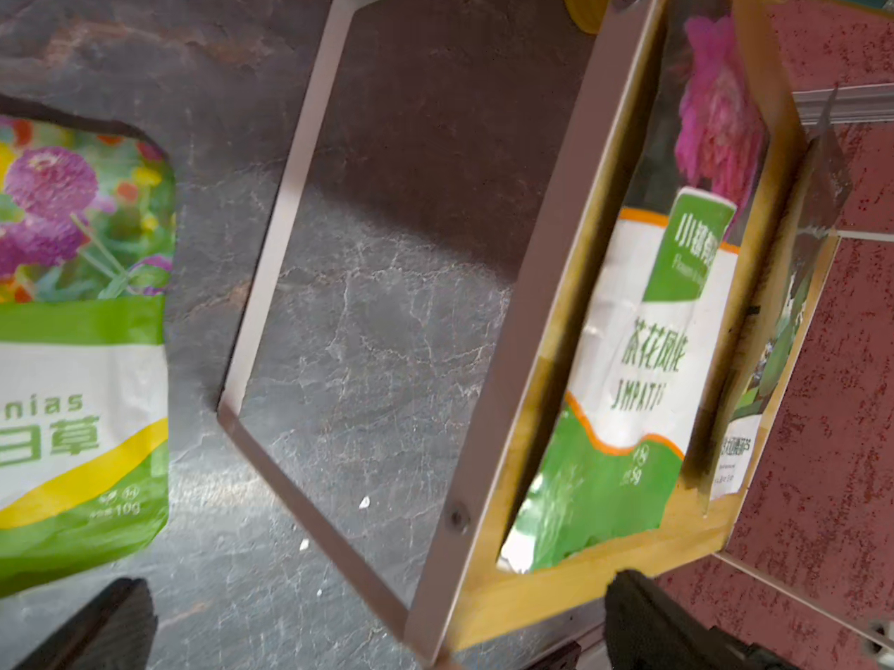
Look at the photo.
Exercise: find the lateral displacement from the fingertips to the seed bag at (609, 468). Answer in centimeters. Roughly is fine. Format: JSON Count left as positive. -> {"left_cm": -7}
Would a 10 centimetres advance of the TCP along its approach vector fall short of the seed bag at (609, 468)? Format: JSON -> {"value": false}
